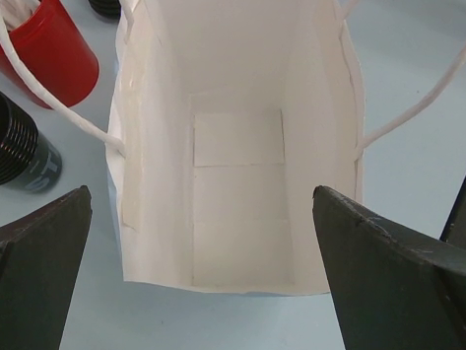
Depth estimate for the bag @ [221, 32], please. Measure in metres. Answer in JSON.
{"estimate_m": 0.334}
how far left-right is the bag @ [221, 32] relative to the hand
Measure in metres. Answer in JSON. Count right as positive.
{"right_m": 0.017}
